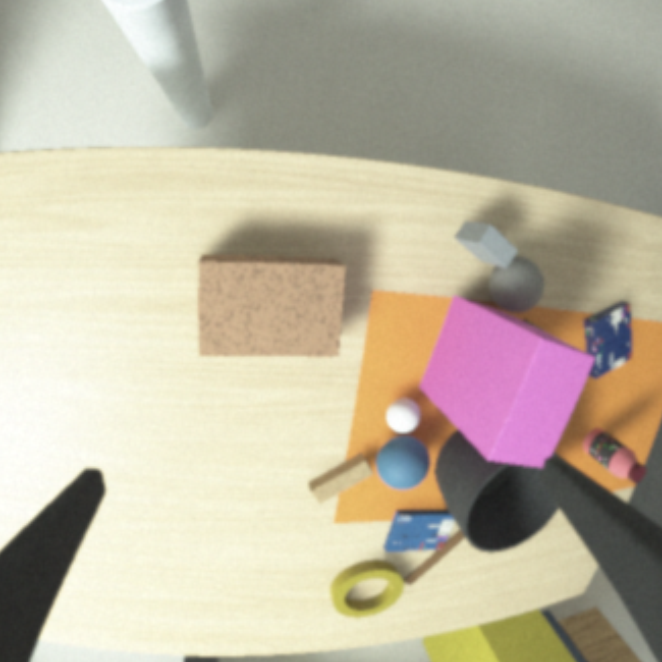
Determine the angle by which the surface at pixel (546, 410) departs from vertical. About 90 deg
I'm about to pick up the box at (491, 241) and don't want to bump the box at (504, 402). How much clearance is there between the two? About 49 mm
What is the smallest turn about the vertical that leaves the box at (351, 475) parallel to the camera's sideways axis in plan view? About 29 deg
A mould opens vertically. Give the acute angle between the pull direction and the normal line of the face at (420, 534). About 0 deg
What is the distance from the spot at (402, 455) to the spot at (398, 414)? About 48 mm
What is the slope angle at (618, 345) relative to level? About 0 deg
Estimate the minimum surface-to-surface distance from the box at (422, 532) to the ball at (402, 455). About 70 mm
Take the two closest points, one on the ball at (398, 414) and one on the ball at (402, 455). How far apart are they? About 8 mm
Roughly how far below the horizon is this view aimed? About 70 deg
